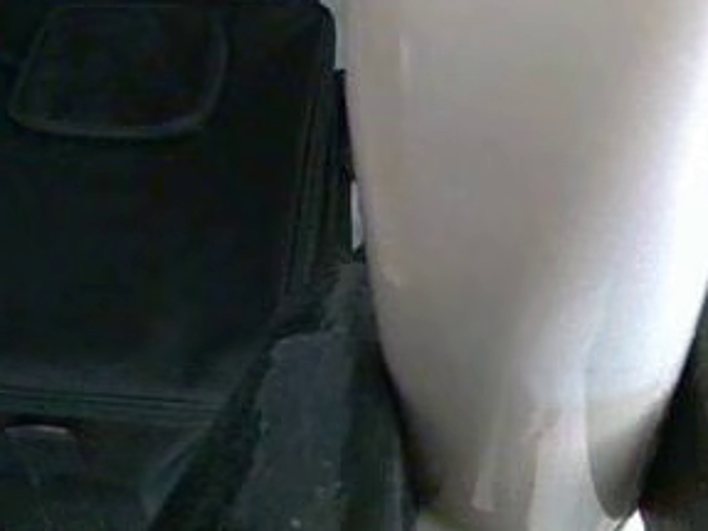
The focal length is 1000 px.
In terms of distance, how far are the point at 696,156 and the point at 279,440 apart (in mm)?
30

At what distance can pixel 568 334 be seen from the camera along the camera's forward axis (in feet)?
0.200

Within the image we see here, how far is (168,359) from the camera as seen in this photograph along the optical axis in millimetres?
637

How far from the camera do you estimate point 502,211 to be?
0.057 meters

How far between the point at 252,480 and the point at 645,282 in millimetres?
26

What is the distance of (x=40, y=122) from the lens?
31.35 inches

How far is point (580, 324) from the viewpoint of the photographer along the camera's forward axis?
0.199 feet

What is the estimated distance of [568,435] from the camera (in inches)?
2.65

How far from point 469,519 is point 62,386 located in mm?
588

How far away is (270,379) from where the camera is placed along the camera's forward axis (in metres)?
0.068

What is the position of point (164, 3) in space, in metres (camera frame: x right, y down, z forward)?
(-0.164, -0.229, 0.899)

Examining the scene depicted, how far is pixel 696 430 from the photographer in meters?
0.065

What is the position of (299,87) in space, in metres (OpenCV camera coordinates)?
(-0.042, -0.145, 0.832)

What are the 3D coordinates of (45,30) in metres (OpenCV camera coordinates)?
(-0.260, -0.199, 0.874)

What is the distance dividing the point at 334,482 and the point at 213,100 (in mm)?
783

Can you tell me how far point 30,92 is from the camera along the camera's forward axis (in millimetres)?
822
